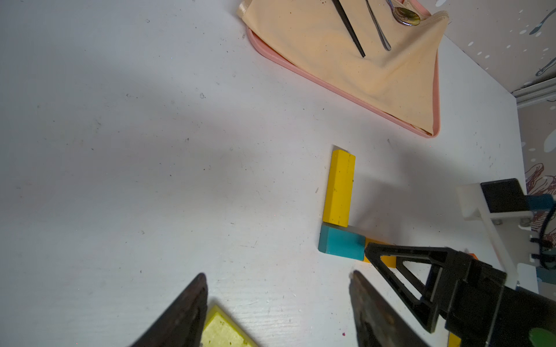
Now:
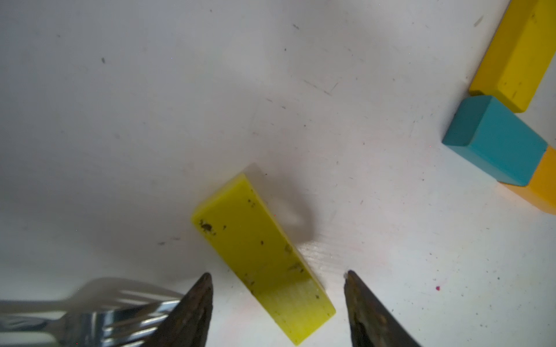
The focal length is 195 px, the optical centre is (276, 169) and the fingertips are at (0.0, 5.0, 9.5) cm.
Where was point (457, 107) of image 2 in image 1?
[320, 230]
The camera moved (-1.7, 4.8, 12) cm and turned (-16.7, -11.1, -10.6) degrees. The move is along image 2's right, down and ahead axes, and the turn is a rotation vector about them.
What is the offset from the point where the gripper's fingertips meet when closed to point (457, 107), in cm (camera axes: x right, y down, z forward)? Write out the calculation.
Same point in image 1: (320, 230)
Lens distortion: small
With the camera's turn undone = (320, 230) rotated by (16.7, 11.1, 10.6) degrees = (351, 184)
Disparity in x = 351 - 457 = -106 px
Pixels from centre = 351 - 276 = 75 px
Depth = (focal length * move right - pixels from centre * move ahead) / disparity = (195 * (-1.7) - 75 * 12) / (-106) = (-331.5 - 900) / (-106) = -1231.5 / (-106) = 11.6 cm
Right of the camera ~ 10.8 cm
Down from the camera ~ -3.5 cm
From the fingertips = (right, down, depth) - fingertips = (10.8, -3.5, 11.6) - (0.0, 5.0, 9.5) = (10.8, -8.5, 2.1) cm
Is that point where the fingertips would close? no
